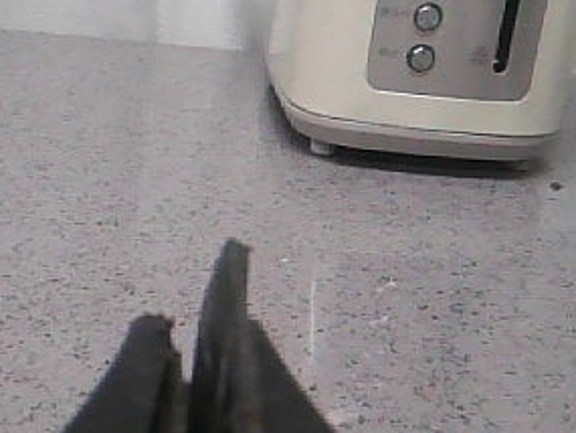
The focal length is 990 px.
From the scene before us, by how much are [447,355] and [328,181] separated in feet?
0.559

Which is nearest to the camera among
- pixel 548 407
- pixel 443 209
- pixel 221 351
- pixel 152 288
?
pixel 221 351

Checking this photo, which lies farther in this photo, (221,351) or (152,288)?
(152,288)

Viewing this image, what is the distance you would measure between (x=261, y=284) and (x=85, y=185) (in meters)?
0.121

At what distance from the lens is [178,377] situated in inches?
4.31

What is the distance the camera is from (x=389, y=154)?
1.809ft

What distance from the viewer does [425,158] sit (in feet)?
1.821

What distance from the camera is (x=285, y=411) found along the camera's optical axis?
0.090 metres

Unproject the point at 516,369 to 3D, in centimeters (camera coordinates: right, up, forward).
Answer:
(7.6, -5.1, 34.4)

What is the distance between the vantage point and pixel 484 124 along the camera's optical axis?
51.1 centimetres

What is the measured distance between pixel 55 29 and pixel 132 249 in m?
0.400

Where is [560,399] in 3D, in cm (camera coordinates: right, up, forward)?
(8.6, -5.8, 33.0)

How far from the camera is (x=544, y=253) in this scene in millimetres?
442

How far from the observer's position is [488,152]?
0.519 meters

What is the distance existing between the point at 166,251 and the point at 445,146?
0.180 m

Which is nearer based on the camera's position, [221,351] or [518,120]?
[221,351]

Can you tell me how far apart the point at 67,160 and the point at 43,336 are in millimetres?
179

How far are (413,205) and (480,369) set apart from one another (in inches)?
5.93

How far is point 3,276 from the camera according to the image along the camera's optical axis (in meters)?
0.361

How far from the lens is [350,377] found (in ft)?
1.066

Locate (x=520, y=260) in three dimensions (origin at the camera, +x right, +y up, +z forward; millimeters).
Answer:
(98, -18, 434)

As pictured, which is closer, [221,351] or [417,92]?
[221,351]

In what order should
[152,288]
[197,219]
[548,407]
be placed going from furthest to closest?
[197,219] → [152,288] → [548,407]
